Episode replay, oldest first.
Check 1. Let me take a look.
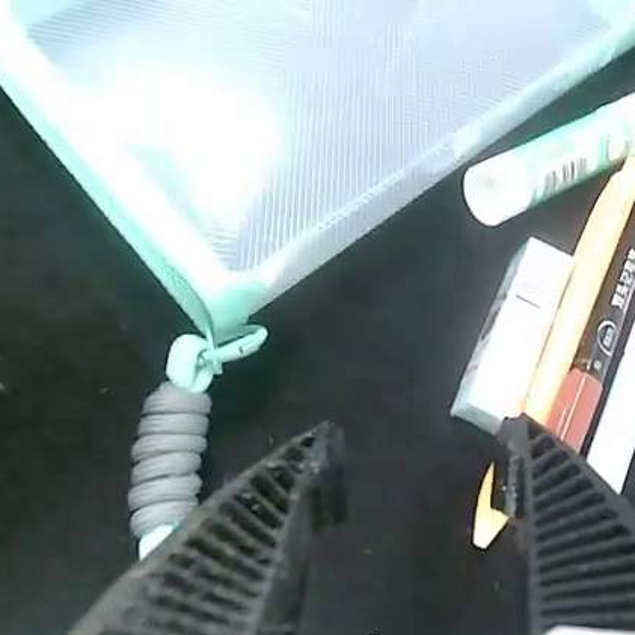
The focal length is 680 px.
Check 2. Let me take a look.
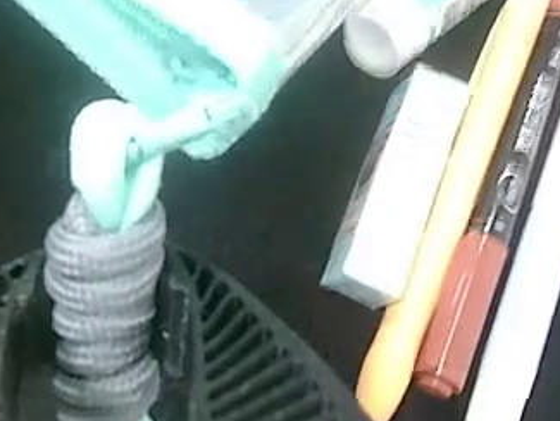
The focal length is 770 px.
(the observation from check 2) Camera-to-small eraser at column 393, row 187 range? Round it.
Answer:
8 inches
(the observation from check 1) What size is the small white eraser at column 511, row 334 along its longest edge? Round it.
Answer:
2 inches
